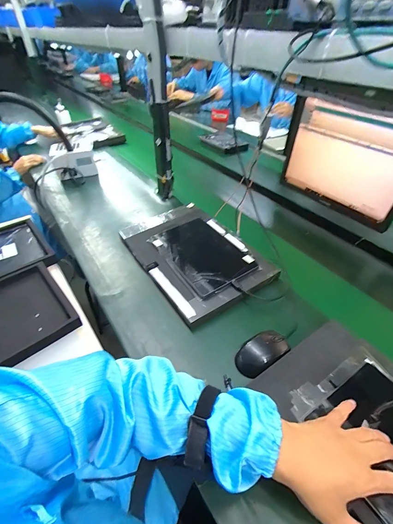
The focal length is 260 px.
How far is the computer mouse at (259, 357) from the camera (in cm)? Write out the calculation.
Edges: (237, 370), (282, 335)
True size ≈ 10.7 cm
Size in the image = √((282 − 237)² + (370 − 335)²) = 57 px
Distance from the camera = focal length × true size / size in the image = 260 × 10.7 / 57 = 48.8 cm
